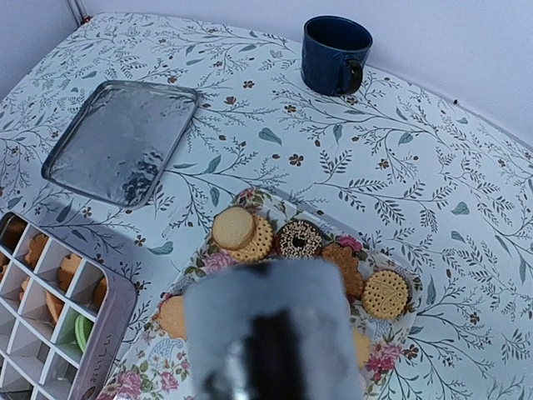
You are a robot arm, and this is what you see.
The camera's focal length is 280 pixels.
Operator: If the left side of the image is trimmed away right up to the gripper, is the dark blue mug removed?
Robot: No.
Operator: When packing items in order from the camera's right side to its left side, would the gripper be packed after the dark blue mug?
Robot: Yes.
